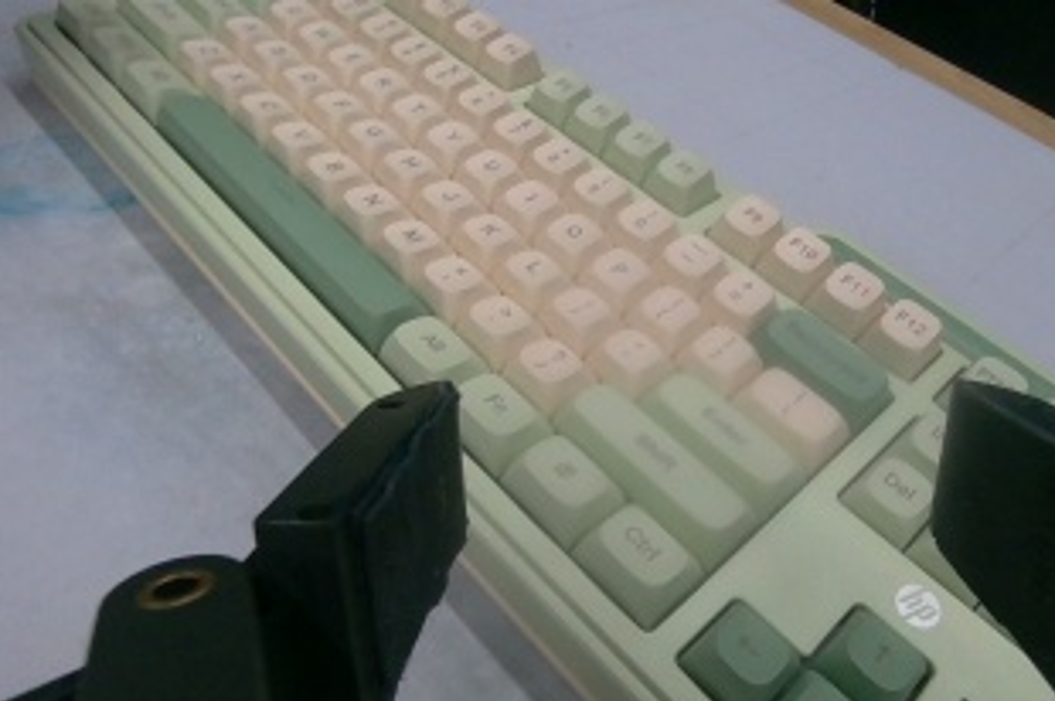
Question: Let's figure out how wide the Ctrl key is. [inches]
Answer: 0.9 inches

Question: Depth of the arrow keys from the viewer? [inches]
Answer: 5.6 inches

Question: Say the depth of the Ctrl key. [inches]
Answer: 5.9 inches

